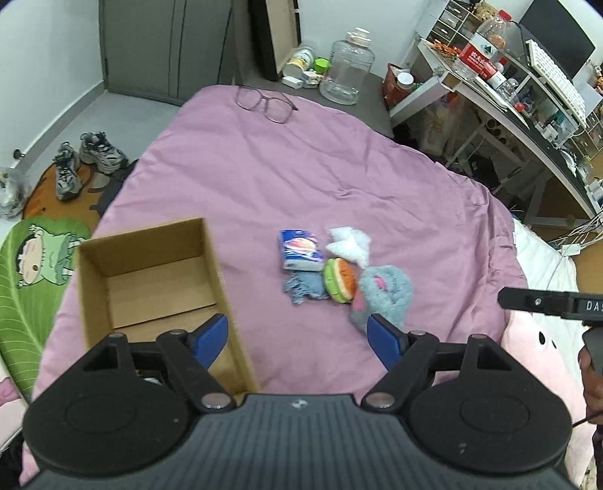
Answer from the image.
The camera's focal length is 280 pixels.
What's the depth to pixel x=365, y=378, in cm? 33.2 cm
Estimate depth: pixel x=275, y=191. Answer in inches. 17.6 in
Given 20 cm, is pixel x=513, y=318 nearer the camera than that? nope
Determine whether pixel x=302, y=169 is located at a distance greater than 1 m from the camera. nope
